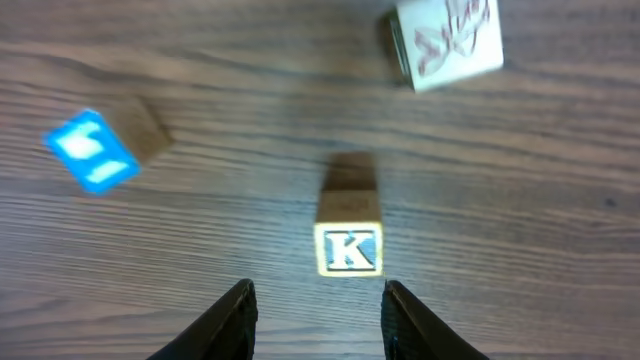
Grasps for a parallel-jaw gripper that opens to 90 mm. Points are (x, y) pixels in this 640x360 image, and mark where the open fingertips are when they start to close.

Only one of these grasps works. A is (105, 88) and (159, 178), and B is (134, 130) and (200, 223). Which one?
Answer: A

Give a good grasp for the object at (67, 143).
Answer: [[71, 62], [169, 205]]

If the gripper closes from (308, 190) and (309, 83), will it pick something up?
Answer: No

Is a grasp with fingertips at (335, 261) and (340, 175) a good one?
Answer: Yes

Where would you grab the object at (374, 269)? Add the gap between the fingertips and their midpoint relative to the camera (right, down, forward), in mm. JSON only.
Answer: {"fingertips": [[300, 221], [400, 222]], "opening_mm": 50, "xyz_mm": [17, 22, 164]}

